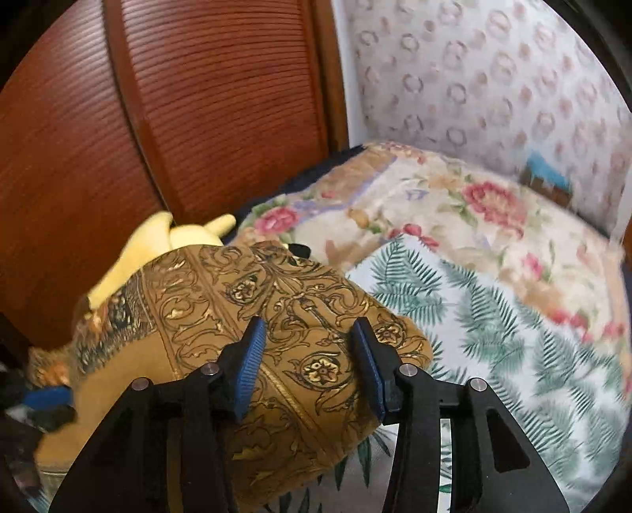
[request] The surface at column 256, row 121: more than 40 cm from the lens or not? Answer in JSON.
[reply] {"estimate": true}
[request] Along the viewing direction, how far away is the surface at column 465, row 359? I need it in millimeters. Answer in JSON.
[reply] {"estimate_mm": 318}
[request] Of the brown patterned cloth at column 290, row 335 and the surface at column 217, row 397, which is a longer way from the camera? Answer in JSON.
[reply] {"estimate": "brown patterned cloth at column 290, row 335"}
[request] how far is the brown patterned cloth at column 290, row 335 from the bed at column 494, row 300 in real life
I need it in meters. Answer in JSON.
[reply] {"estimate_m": 0.464}
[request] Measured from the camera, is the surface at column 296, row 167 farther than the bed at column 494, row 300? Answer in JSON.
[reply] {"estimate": true}
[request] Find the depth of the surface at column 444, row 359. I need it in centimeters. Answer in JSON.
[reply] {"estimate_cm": 33.2}
